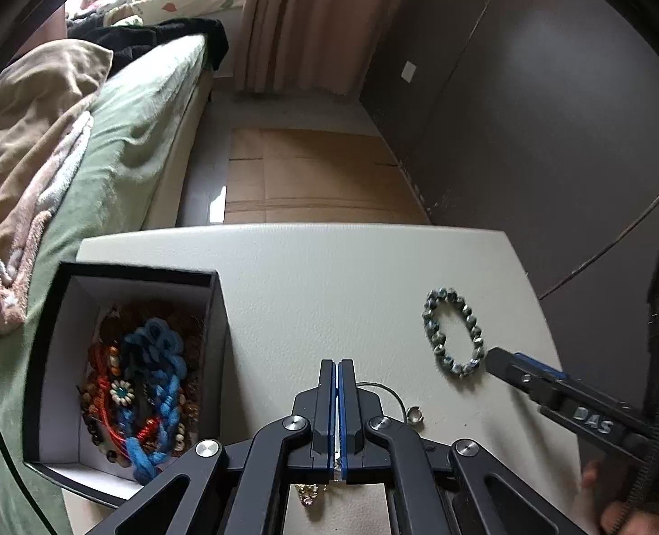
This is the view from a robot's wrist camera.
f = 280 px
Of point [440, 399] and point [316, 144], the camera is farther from point [316, 144].
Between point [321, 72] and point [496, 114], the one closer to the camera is point [496, 114].
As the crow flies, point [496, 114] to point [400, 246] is 68.9cm.
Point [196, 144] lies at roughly 94.6cm from the camera.
